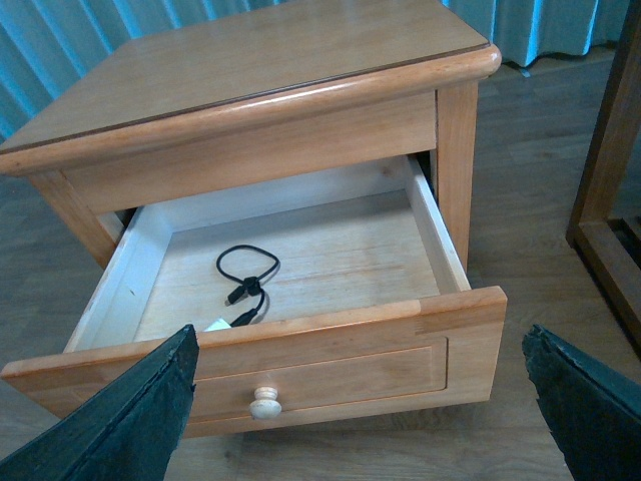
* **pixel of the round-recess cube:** Round-recess cube not visible
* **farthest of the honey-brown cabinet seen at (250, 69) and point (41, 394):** The honey-brown cabinet seen at (250, 69)
